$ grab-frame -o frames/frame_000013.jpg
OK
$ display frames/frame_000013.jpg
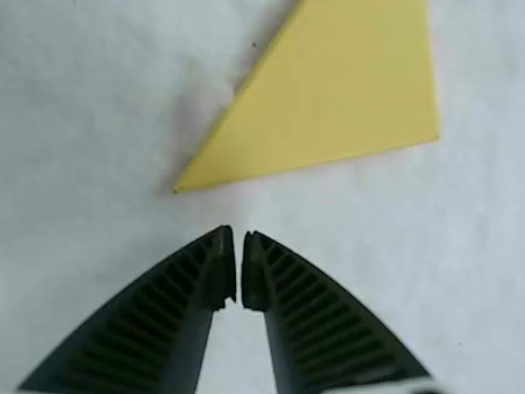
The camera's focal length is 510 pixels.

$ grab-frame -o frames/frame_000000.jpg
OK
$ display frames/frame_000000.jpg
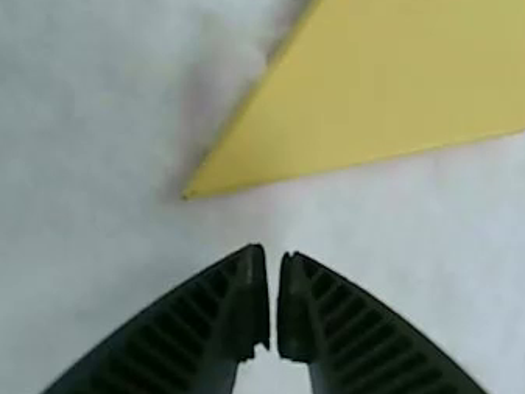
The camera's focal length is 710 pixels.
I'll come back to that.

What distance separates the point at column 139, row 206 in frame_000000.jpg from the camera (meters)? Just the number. 0.146
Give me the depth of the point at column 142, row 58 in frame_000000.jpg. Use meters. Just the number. 0.141
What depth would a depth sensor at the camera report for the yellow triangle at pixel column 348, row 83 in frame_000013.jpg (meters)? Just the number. 0.142
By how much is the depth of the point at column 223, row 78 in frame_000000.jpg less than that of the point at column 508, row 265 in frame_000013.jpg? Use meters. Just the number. 0.023
